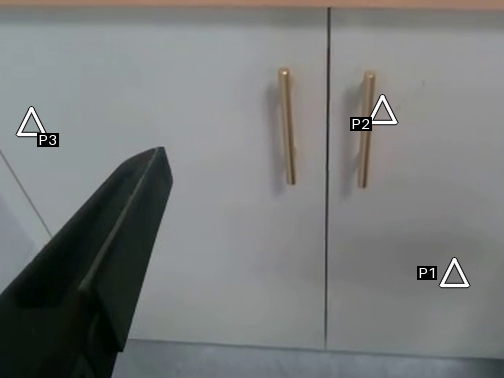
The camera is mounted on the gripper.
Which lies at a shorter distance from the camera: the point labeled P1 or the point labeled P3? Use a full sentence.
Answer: Of the two, the point labeled P1 and the point labeled P3, the one nearest the camera is the point labeled P3.
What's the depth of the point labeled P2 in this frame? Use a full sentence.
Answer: Relative to the camera, the point labeled P2 sits at a depth of 451 mm.
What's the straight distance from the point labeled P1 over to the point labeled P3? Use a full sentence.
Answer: The actual distance between the point labeled P1 and the point labeled P3 is close to 556 mm.
